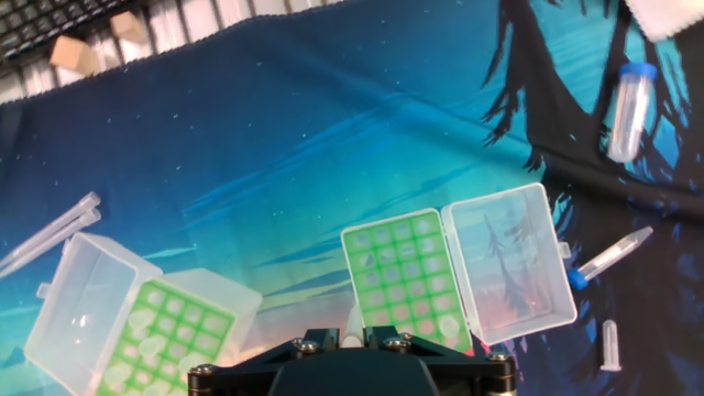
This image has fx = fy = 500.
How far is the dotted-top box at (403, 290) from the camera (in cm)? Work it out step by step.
Physical size: about 8.2 cm
Edge pixels: (359, 302), (453, 278)
Apparent size = sqrt((453 - 359)^2 + (302 - 278)^2) = 97 px
Depth = focal length * physical size / apparent size = 500 * 8.2 / 97 = 42.3 cm
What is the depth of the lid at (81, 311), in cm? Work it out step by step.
Physical size: about 15.9 cm
Edge pixels: (47, 371), (120, 245)
Apparent size = sqrt((120 - 47)^2 + (371 - 245)^2) = 146 px
Depth = focal length * physical size / apparent size = 500 * 15.9 / 146 = 54.5 cm
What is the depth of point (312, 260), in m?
0.560
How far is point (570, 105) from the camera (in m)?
0.552
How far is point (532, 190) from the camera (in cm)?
45.3
